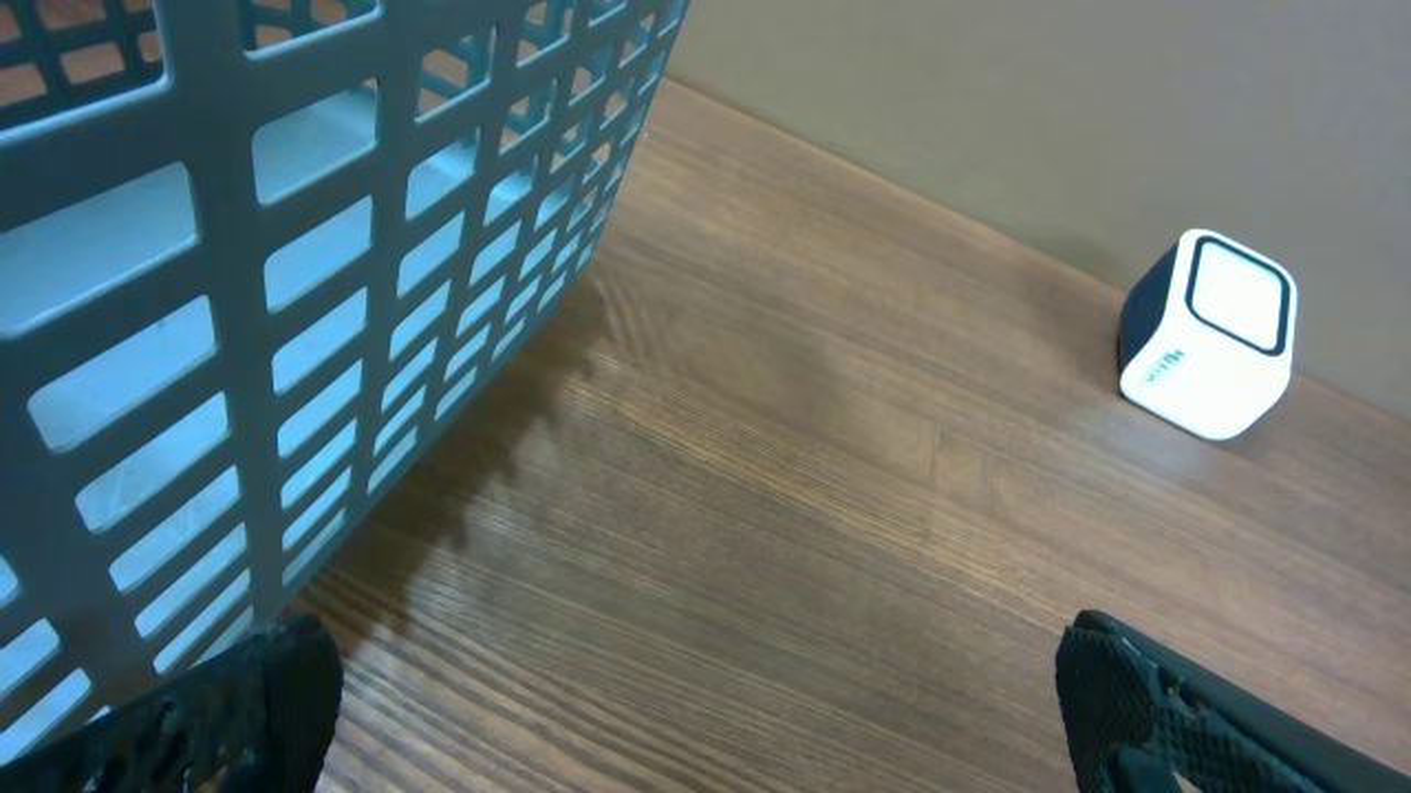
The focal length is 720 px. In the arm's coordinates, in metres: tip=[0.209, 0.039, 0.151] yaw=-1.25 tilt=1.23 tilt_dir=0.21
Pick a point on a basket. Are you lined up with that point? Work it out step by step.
Basket: at (300, 131)
Where the gripper would land if it went straight down: below the image
Offset right in the image ≈ -0.185 m
Offset up in the image ≈ 0.323 m
Image right, in the arm's axes = (cos(yaw), sin(yaw)) = (cos(-1.25), sin(-1.25)) = (0.315, -0.949)
Image up, in the arm's axes = (-sin(yaw), cos(yaw)) = (0.949, 0.315)
Move = offset right × image right + offset up × image up = -0.185 × (0.315, -0.949) + 0.323 × (0.949, 0.315) = (0.248, 0.277) m
Target = tip + move = (0.209, 0.039) + (0.248, 0.277) = (0.457, 0.316) m
Distance to move = √(0.248² + 0.277²) = 0.372 m
Lined up (within 0.02 m)? 0.372 ≥ 0.02, so no
